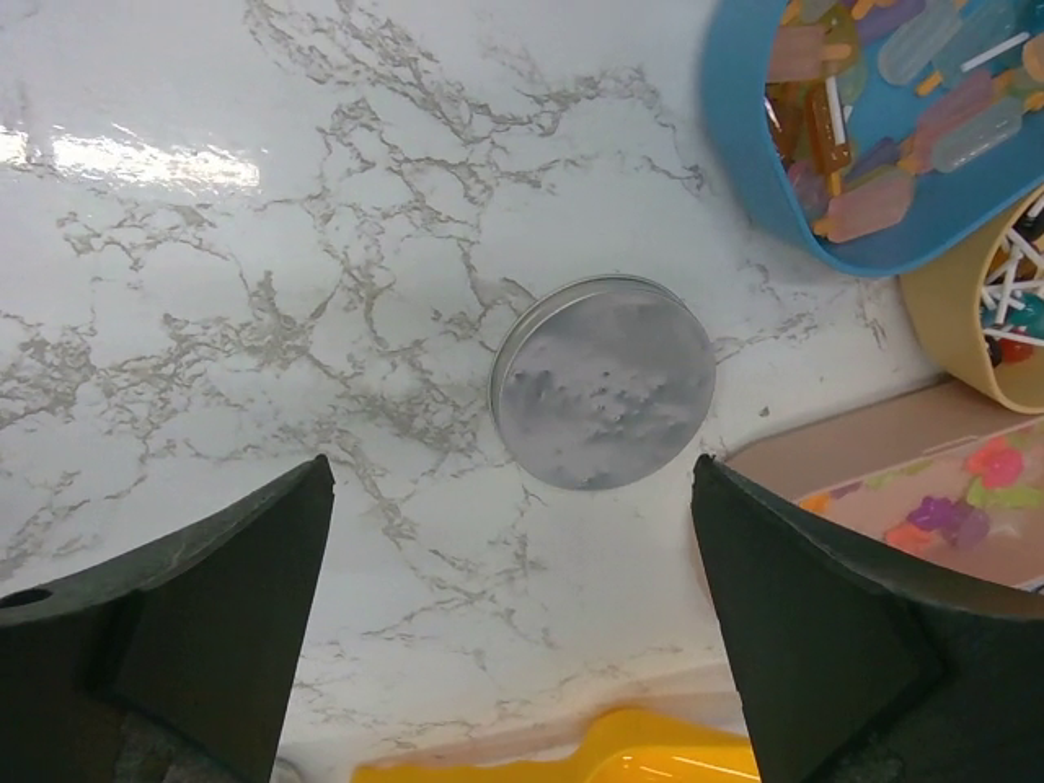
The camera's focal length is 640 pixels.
What does the round metal lid near (604, 371) measure across? Measure in millimeters. Digits only. 86
Which of the two, the blue tray near (955, 203) or the yellow scoop near (632, 746), is further from the camera? yellow scoop
